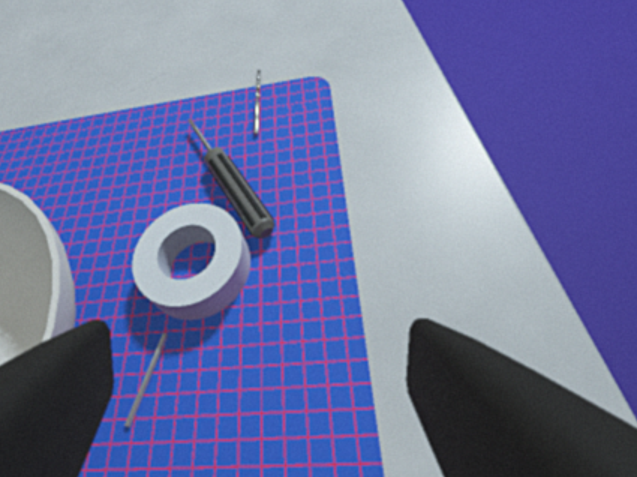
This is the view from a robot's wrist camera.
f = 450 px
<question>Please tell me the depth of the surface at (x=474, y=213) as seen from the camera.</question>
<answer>~0.242 metres</answer>
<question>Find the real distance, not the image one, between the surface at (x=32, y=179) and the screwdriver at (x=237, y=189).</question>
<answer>~0.162 metres</answer>
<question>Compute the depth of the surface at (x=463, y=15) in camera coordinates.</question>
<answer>~1.425 metres</answer>
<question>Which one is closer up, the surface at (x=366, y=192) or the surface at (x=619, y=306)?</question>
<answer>the surface at (x=366, y=192)</answer>
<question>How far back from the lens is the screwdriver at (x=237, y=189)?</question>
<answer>~0.248 metres</answer>
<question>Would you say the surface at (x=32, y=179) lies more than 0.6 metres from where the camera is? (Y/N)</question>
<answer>N</answer>
